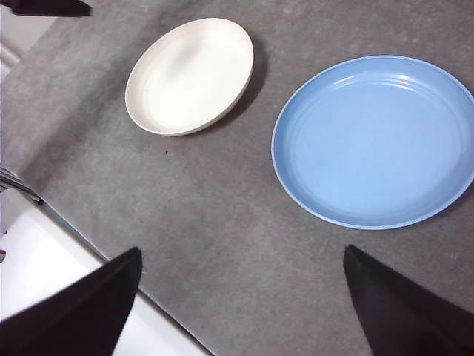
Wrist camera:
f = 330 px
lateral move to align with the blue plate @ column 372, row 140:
0.14 meters to the right.
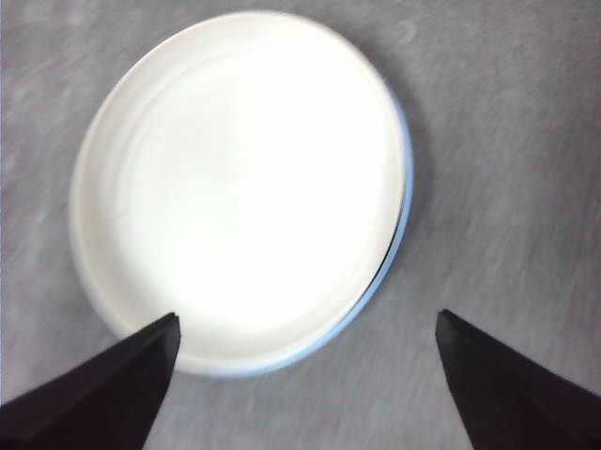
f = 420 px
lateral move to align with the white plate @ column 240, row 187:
0.04 meters to the left.
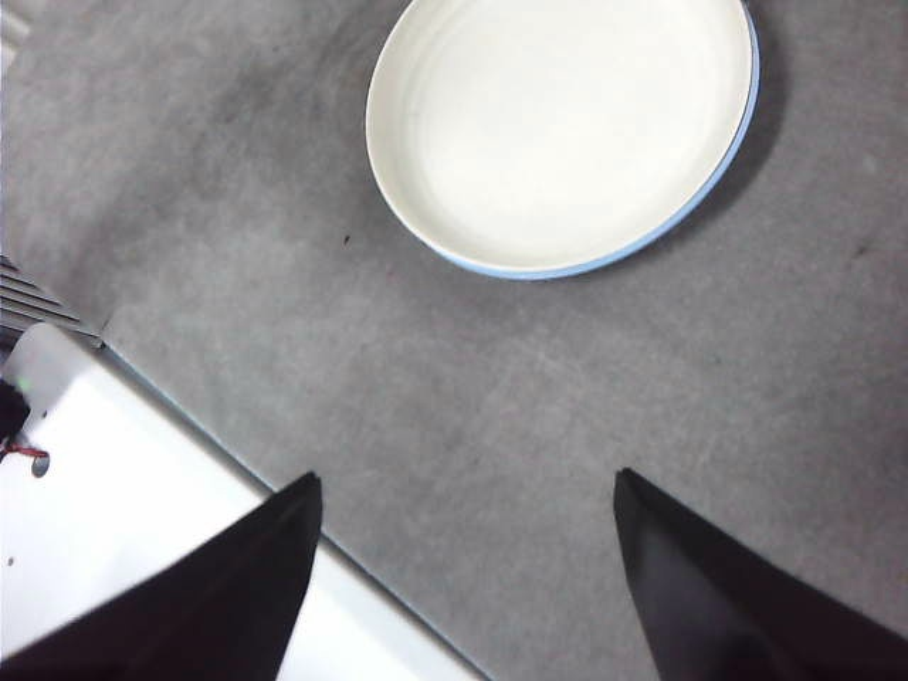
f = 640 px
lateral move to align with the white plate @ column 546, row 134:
0.04 meters to the right.
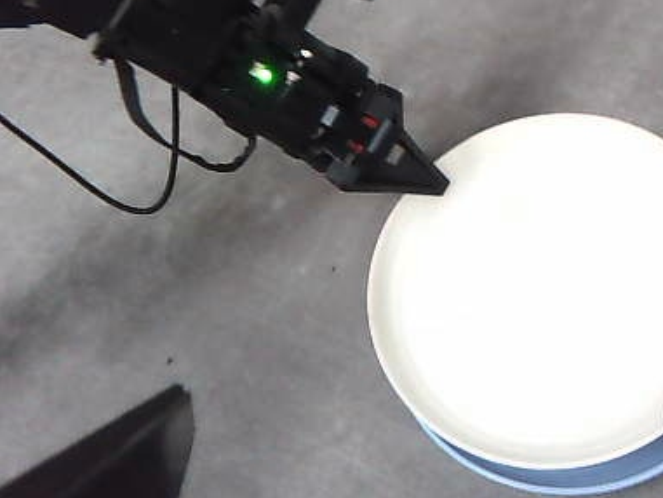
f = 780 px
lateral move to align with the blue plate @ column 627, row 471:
0.10 meters to the right.
